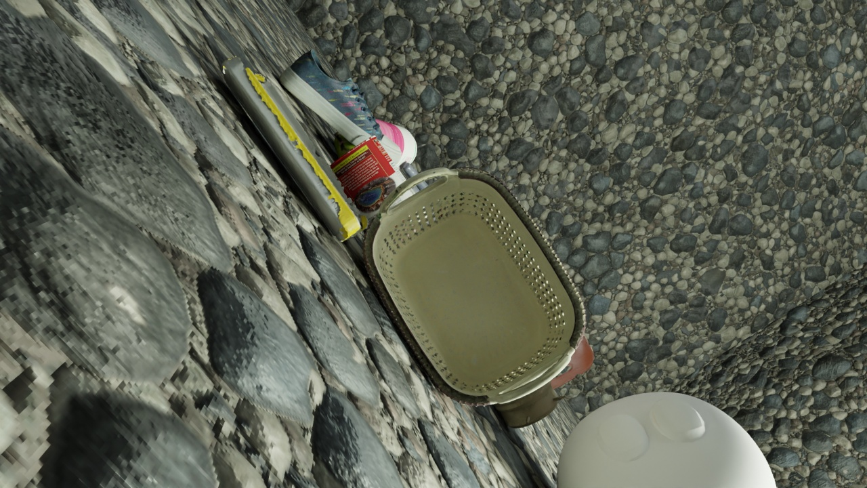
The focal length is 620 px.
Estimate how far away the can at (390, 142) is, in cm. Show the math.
Edges: (356, 137), (413, 162)
Actual size across the view ≈ 11.8 cm
Apparent size = √((413 − 356)² + (162 − 137)²) = 62 px
Depth = focal length × actual size / apparent size = 620 × 11.8 / 62 = 118.0 cm
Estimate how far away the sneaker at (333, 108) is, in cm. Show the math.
Edges: (289, 66), (403, 161)
Actual size across the view ≈ 24.3 cm
Apparent size = √((403 − 289)² + (161 − 66)²) = 148 px
Depth = focal length × actual size / apparent size = 620 × 24.3 / 148 = 101.8 cm
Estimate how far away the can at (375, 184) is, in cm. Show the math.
Edges: (335, 137), (393, 191)
Actual size across the view ≈ 10.8 cm
Apparent size = √((393 − 335)² + (191 − 137)²) = 79 px
Depth = focal length × actual size / apparent size = 620 × 10.8 / 79 = 84.8 cm
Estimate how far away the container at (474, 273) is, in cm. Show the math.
Edges: (406, 179), (534, 392)
Actual size across the view ≈ 27.8 cm
Apparent size = √((534 − 406)² + (392 − 179)²) = 249 px
Depth = focal length × actual size / apparent size = 620 × 27.8 / 249 = 69.2 cm
